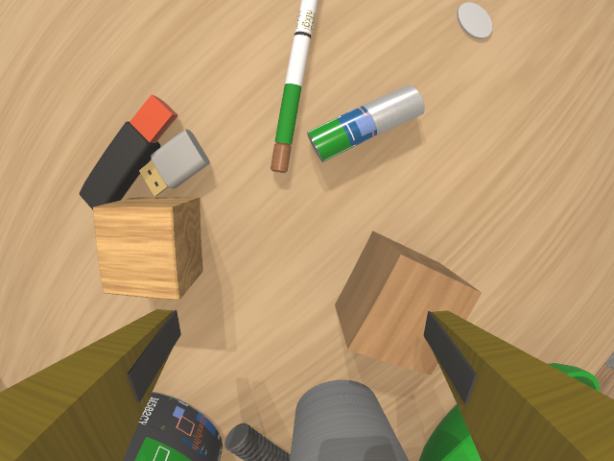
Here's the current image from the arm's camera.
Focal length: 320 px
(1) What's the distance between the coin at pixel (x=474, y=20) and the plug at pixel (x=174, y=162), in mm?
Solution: 162
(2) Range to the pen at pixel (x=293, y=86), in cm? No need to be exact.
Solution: 12
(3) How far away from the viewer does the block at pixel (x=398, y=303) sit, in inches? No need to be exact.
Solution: 4
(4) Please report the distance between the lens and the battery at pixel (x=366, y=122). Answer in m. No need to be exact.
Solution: 0.12
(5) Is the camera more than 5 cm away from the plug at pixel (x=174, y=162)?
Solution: yes
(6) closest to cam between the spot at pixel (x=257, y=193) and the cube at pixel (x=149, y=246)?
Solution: cube at pixel (x=149, y=246)
